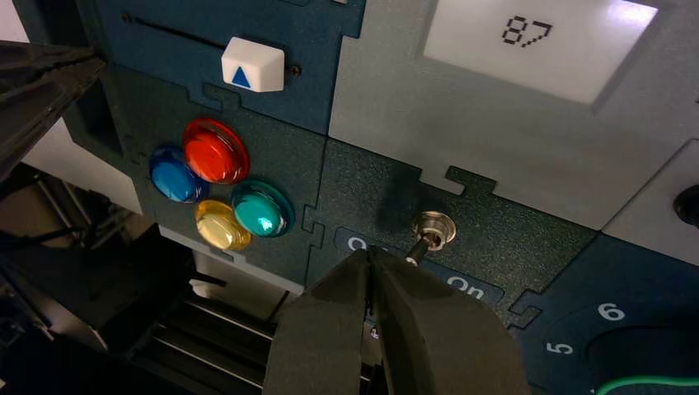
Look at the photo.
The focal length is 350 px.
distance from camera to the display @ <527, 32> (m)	0.094
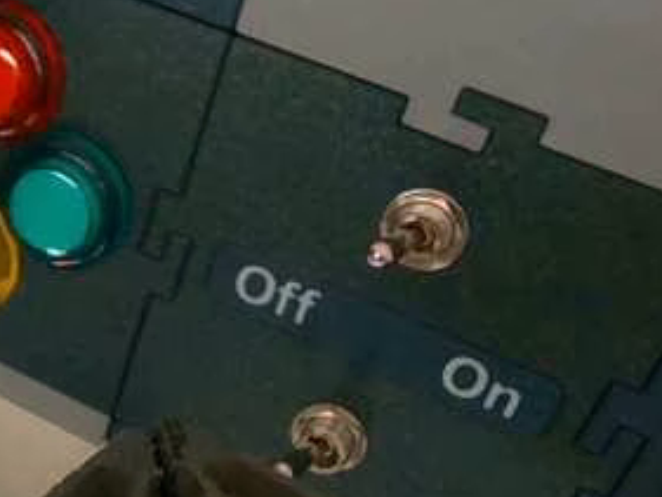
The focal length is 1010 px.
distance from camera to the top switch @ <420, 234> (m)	0.213
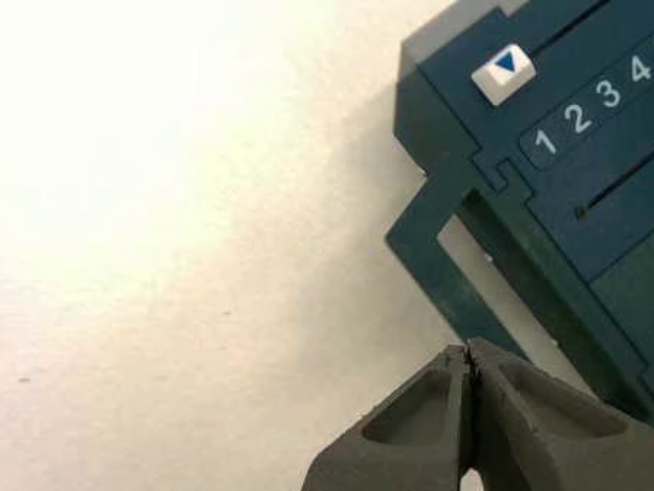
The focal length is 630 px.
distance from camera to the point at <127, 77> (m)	0.338
